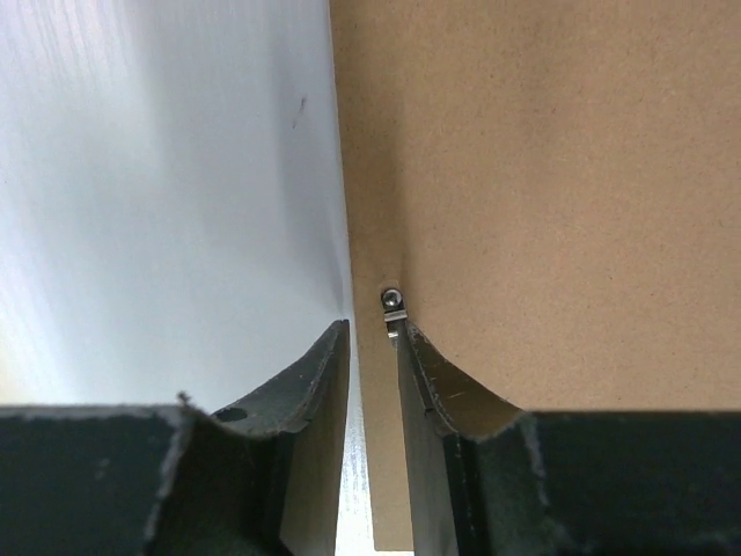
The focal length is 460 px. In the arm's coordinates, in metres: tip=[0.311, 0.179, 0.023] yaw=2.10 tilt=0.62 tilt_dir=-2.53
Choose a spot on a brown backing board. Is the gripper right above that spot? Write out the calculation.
Brown backing board: pixel (541, 151)
Where the gripper would land: (368, 308)
Offset right in the picture ≈ 0.056 m
Offset up in the picture ≈ 0.054 m
Picture right, in the arm's axes = (cos(yaw), sin(yaw)) = (cos(2.10), sin(2.10)) = (-0.505, 0.863)
Picture up, in the arm's axes = (-sin(yaw), cos(yaw)) = (-0.863, -0.505)
Move = offset right × picture right + offset up × picture up = 0.056 × (-0.505, 0.863) + 0.054 × (-0.863, -0.505) = (-0.075, 0.021) m
New position = tip + move = (0.311, 0.179) + (-0.075, 0.021) = (0.236, 0.200) m
Length of the move = √((-0.075)² + 0.021²) = 0.078 m
Lined up (within 0.02 m)? 0.078 ≥ 0.02, so no
